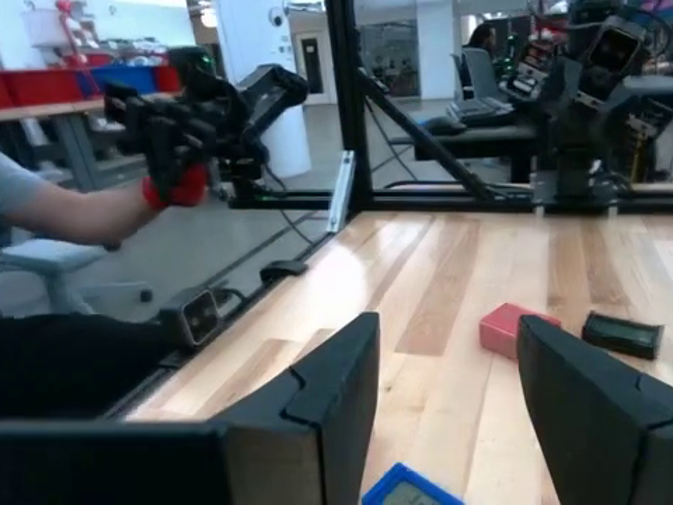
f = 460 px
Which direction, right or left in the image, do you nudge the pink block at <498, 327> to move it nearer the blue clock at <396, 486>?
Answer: Left
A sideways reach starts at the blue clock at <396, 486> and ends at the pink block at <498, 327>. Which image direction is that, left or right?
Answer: Right
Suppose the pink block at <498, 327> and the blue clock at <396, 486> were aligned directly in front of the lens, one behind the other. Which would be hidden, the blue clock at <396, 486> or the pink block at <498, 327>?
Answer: The pink block
